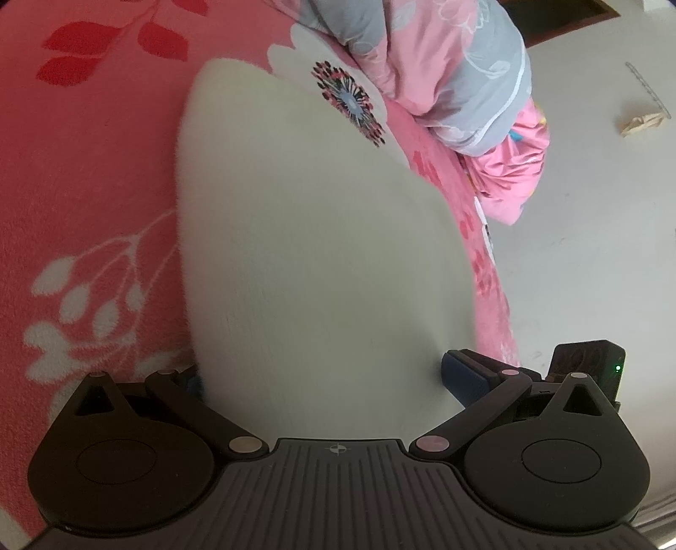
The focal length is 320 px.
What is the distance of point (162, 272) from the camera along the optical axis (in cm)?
11.6

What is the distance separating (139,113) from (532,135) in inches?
29.46

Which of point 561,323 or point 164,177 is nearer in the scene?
point 164,177

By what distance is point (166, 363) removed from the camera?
10.6cm

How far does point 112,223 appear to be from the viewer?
0.10 m

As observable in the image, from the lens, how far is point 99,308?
0.299 ft

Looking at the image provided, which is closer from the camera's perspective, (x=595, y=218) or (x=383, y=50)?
(x=383, y=50)

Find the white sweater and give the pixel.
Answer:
[312, 236]

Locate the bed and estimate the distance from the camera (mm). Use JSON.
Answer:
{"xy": [85, 178], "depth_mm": 97}

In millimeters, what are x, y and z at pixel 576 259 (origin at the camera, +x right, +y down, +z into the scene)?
(1161, -108, 1239)

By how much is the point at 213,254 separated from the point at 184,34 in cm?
19.4

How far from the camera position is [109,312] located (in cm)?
9.4

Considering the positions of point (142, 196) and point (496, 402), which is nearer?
point (496, 402)

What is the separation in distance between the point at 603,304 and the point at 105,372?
1.75 m

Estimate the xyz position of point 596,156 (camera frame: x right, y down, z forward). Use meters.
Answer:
(1.312, -0.639, 1.122)

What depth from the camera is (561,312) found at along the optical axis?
4.284 feet

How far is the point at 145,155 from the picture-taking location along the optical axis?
12.4 centimetres

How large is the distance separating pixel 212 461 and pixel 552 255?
5.507 feet

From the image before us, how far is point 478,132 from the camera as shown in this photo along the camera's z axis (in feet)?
1.69
